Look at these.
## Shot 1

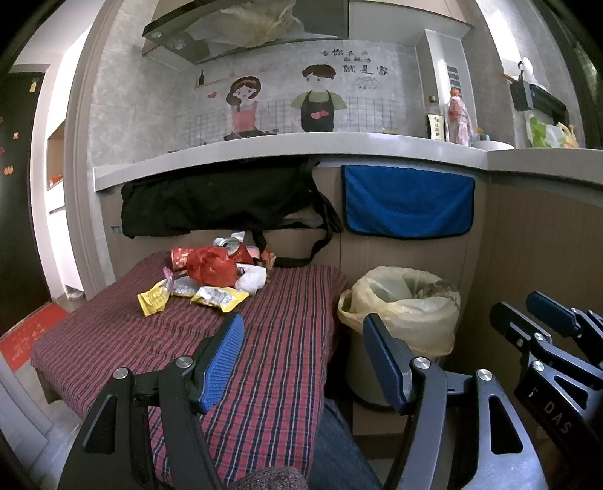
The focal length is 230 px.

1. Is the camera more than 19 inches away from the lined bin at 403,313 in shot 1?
no
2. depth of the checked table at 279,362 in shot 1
11.4 inches
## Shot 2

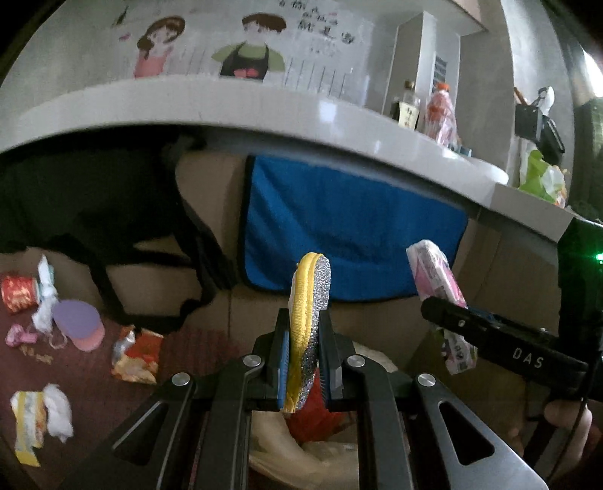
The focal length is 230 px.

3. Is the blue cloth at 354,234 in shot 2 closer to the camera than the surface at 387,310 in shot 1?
yes
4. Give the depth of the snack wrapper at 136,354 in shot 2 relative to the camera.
8.8 inches
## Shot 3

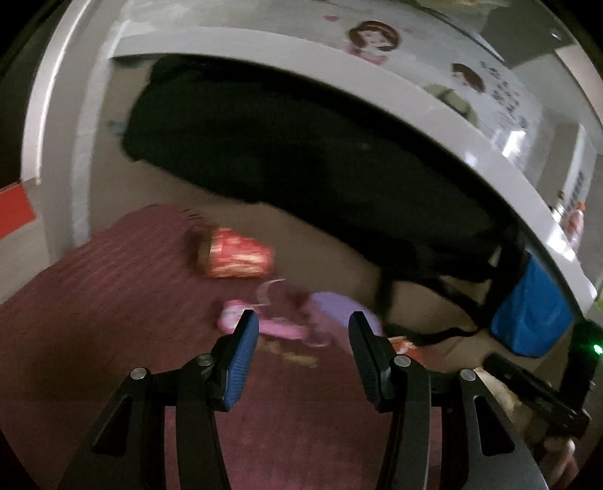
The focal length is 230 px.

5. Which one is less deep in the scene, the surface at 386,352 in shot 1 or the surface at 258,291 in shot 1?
the surface at 386,352 in shot 1
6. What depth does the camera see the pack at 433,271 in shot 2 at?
6.1 inches
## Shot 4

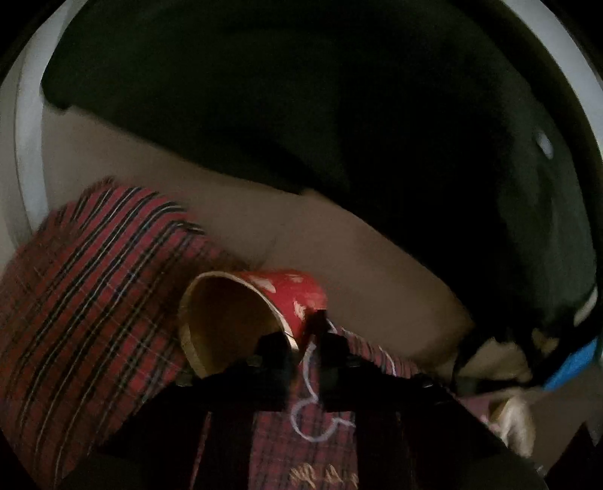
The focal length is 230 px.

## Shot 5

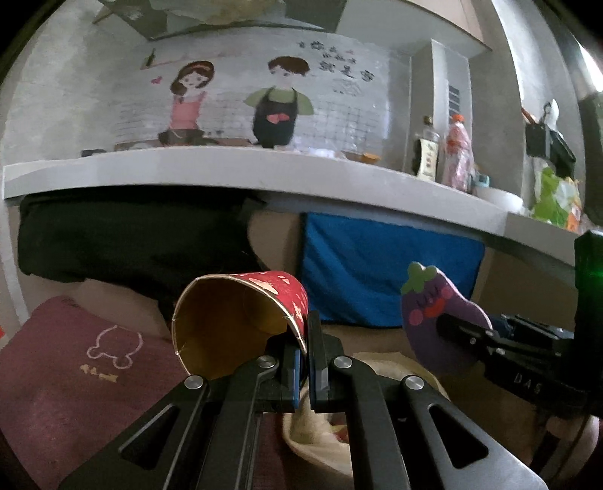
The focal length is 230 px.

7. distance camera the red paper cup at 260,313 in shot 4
5.9 inches
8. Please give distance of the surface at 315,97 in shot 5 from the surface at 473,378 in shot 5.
40.4 inches
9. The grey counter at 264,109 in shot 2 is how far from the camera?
7.7 inches
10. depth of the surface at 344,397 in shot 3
8.8 inches
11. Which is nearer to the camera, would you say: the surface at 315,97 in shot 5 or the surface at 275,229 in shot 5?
the surface at 275,229 in shot 5
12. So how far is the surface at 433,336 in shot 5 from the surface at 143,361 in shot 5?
16.7 inches
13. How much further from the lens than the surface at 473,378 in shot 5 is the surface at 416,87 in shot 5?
13.3 inches
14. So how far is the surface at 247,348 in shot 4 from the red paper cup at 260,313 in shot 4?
1.0 inches
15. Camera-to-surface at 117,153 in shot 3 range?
13.7 inches
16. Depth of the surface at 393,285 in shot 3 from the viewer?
13.1 inches
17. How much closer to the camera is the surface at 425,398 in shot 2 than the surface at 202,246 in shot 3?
10.1 inches
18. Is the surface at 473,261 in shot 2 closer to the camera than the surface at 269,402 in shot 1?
no
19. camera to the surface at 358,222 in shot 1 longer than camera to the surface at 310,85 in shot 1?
no
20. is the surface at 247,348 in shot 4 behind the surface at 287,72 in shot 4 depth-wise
yes
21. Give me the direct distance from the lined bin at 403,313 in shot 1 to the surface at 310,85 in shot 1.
43.5 inches
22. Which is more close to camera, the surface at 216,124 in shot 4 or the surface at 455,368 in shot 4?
the surface at 216,124 in shot 4
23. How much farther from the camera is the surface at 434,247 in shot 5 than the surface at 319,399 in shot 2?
3.2 inches
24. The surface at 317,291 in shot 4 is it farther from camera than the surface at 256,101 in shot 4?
yes
